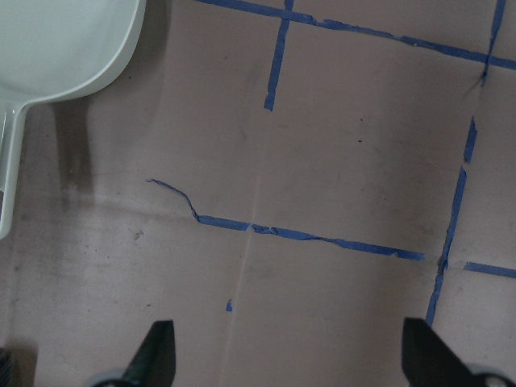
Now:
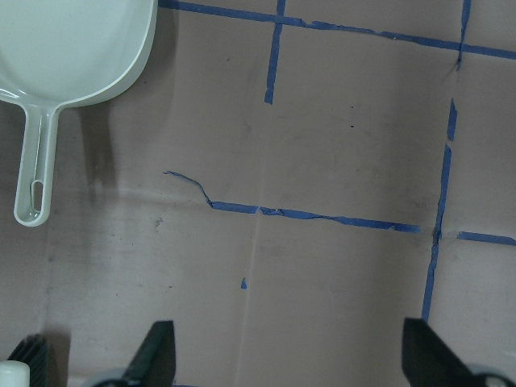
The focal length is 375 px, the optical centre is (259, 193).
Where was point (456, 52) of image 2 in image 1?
[482, 65]
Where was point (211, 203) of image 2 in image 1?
[198, 217]
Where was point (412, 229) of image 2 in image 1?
[416, 257]
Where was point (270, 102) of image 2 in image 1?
[270, 109]
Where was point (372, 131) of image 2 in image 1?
[382, 147]
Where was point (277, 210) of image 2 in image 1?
[271, 229]
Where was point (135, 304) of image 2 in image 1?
[109, 322]
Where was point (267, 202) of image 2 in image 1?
[260, 219]
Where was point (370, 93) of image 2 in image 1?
[382, 105]
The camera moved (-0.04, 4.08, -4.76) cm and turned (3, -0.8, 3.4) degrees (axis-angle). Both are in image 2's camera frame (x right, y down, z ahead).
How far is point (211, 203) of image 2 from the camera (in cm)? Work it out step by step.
Same point in image 1: (198, 217)
Lens distortion: small
Corrected for the turn = (198, 217) rotated by (-3, 0.8, -3.4) degrees = (205, 240)
Disparity in y = 240 - 203 = 37 px
Pixels from centre = 240 - 193 = 47 px
Depth = (focal length * move down - pixels from centre * move ahead) / disparity = (375 * 4.08 - 47 * (-4.76)) / 37 = (1530 - (-223.72)) / 37 = 1753.72 / 37 = 47.4 cm
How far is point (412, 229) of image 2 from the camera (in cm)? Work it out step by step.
Same point in image 1: (416, 257)
Lens distortion: small
Corrected for the turn = (416, 257) rotated by (-3, 0.8, -3.4) degrees = (428, 268)
Disparity in y = 268 - 229 = 39 px
Pixels from centre = 268 - 193 = 75 px
Depth = (focal length * move down - pixels from centre * move ahead) / disparity = (375 * 4.08 - 75 * (-4.76)) / 39 = (1530 - (-357)) / 39 = 1887 / 39 = 48.4 cm
